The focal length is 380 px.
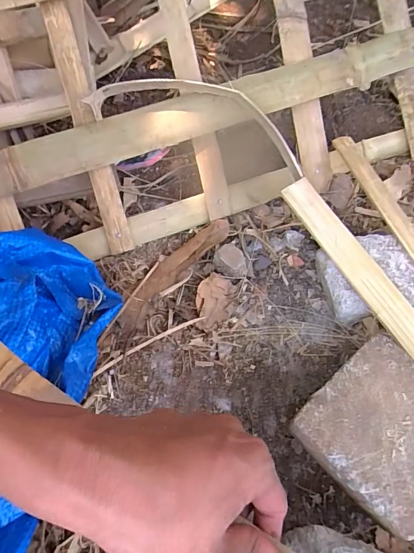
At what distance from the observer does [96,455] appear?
163mm

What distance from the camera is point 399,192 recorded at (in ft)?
1.36

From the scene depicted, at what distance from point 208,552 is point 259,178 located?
0.34 m

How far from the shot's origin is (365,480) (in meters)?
0.25

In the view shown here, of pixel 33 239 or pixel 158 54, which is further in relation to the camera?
pixel 158 54

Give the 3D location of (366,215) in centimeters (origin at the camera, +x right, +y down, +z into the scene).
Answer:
(17.3, -6.5, 40.9)

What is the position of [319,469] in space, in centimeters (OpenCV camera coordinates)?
(9.2, 15.7, 30.8)

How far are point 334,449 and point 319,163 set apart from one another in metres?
0.29

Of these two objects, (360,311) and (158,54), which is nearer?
(360,311)

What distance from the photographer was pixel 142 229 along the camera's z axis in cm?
40.7

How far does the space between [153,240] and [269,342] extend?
165 millimetres

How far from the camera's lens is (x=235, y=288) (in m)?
0.39

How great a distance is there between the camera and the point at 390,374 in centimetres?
27.8

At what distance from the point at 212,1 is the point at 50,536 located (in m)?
0.58

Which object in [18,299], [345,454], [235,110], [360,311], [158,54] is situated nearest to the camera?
[345,454]

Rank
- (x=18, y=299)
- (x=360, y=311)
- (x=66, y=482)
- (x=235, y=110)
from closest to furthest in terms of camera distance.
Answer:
(x=66, y=482) → (x=18, y=299) → (x=360, y=311) → (x=235, y=110)

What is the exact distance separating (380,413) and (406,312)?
102 mm

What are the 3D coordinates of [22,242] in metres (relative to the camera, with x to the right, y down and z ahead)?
(-0.164, -0.030, 0.337)

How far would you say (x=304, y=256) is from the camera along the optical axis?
1.328 ft

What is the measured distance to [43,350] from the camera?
0.31 m

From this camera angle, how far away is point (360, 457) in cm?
25.5

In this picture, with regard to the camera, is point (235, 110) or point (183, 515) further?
point (235, 110)

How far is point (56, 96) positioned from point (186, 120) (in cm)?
14.5
